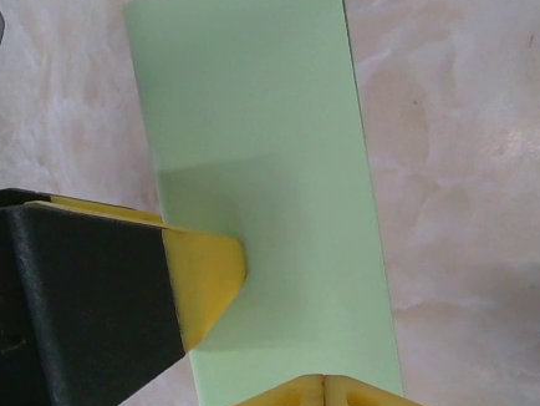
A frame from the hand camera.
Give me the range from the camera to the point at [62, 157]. Maybe 34.4cm.
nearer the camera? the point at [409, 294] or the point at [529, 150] It's the point at [529, 150].
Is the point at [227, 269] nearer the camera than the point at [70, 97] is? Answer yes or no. yes
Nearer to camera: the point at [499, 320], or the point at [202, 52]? Pretty sure it's the point at [499, 320].
